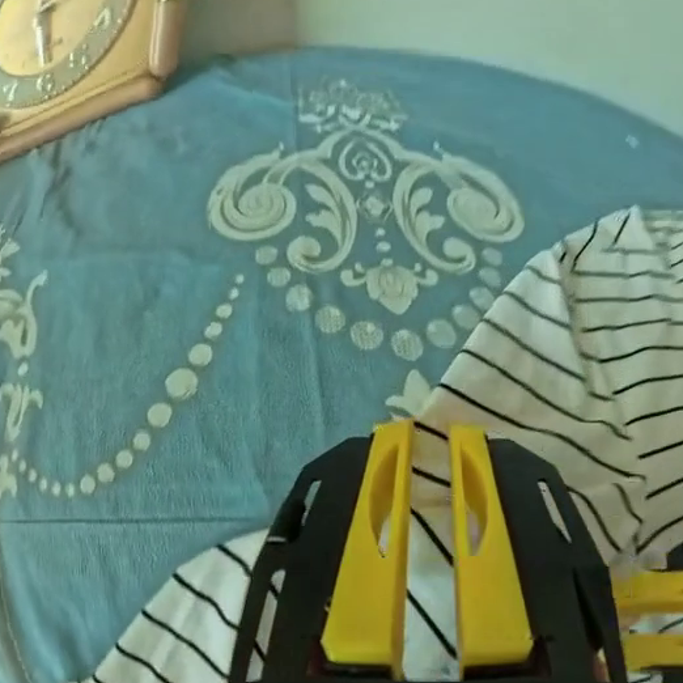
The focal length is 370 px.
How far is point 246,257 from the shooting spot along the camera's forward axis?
0.274m

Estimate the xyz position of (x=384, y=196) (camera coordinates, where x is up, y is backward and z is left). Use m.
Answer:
(0.122, -0.305, -0.031)

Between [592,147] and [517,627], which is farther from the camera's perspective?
[592,147]

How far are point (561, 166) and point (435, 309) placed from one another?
267mm

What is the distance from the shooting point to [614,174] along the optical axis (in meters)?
0.359

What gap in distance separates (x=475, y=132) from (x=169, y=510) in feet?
1.434

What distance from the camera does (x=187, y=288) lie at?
0.862 feet

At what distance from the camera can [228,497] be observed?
193mm

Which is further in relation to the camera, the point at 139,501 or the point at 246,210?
the point at 246,210

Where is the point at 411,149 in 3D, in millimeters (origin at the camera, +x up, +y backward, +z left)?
(189, -340, -58)

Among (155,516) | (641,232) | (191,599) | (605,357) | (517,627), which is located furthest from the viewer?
(641,232)

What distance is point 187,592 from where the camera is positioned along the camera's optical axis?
0.160 m

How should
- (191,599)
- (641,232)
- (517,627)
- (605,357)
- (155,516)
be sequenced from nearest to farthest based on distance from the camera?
1. (517,627)
2. (191,599)
3. (155,516)
4. (605,357)
5. (641,232)

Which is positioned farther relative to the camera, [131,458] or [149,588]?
[131,458]

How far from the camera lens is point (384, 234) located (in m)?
0.284

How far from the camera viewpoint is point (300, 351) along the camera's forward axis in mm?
237

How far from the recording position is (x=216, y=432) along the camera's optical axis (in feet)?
0.696

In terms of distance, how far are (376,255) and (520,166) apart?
8.06 inches

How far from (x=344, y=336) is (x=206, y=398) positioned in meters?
0.095

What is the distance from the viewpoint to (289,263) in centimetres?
27.0

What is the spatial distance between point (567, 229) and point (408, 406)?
237mm

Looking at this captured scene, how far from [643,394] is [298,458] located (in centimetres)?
25.4

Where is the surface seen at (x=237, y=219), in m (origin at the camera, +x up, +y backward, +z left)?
(0.099, -0.294, 0.084)
